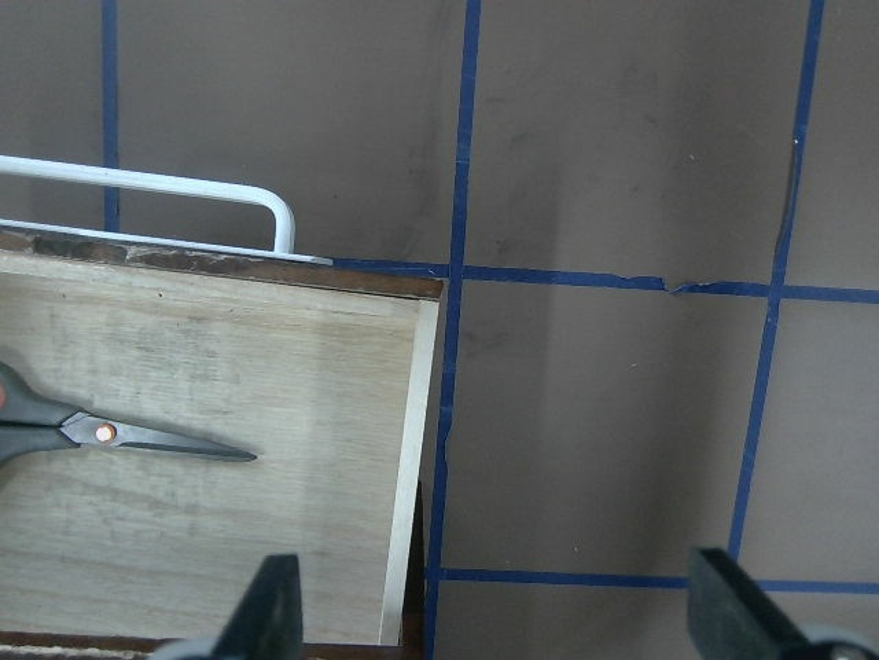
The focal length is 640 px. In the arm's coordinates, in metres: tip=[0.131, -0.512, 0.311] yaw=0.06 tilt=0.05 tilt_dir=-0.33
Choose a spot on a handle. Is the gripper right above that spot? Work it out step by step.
Handle: at (74, 172)
Spot straight below the gripper: (444, 359)
Gap right in the image ≈ -0.177 m
Gap up in the image ≈ 0.121 m
Image right, in the arm's axes = (cos(yaw), sin(yaw)) = (cos(0.06), sin(0.06)) = (0.998, 0.060)
Image up, in the arm's axes = (-sin(yaw), cos(yaw)) = (-0.060, 0.998)
Move = gap right × image right + gap up × image up = -0.177 × (0.998, 0.060) + 0.121 × (-0.060, 0.998) = (-0.184, 0.110) m
New position = tip + move = (0.131, -0.512) + (-0.184, 0.110) = (-0.053, -0.402) m
Length of the move = √((-0.184)² + 0.110²) = 0.214 m
Lined up (within 0.02 m)? 0.214 ≥ 0.02, so no
